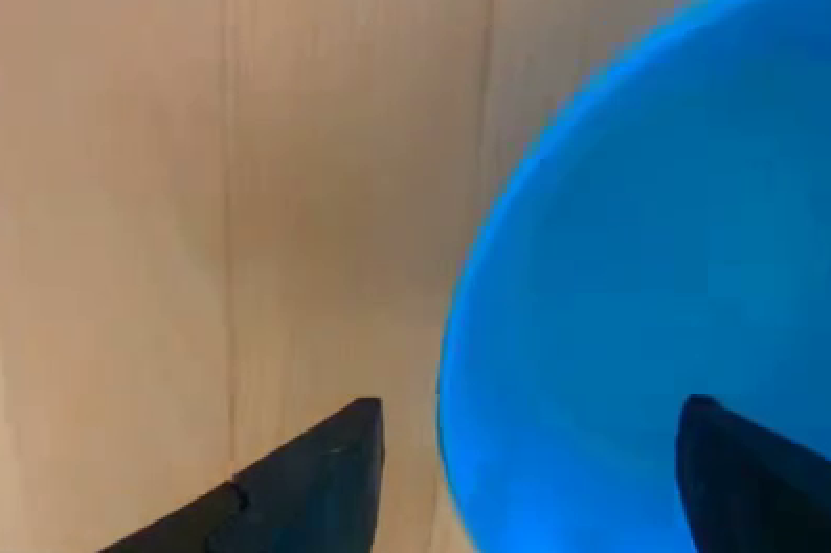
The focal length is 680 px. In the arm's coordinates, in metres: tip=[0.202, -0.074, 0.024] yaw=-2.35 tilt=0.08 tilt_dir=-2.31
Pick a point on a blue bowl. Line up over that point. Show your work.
Blue bowl: at (796, 235)
Where the gripper would land: (488, 361)
Offset right in the picture: about 0.062 m
Offset up in the picture: about 0.023 m
Picture right, in the arm's axes = (cos(yaw), sin(yaw)) = (cos(-2.35), sin(-2.35)) = (-0.703, -0.711)
Picture up, in the arm's axes = (-sin(yaw), cos(yaw)) = (0.711, -0.703)
Move = offset right * picture right + offset up * picture up = 0.062 * (-0.703, -0.711) + 0.023 * (0.711, -0.703) = (-0.027, -0.060) m
New position = tip + move = (0.202, -0.074) + (-0.027, -0.060) = (0.175, -0.134) m
Length of the move = sqrt((-0.027)^2 + (-0.060)^2) = 0.066 m
Lined up before the move (within 0.02 m)? 0.066 >= 0.02, so no
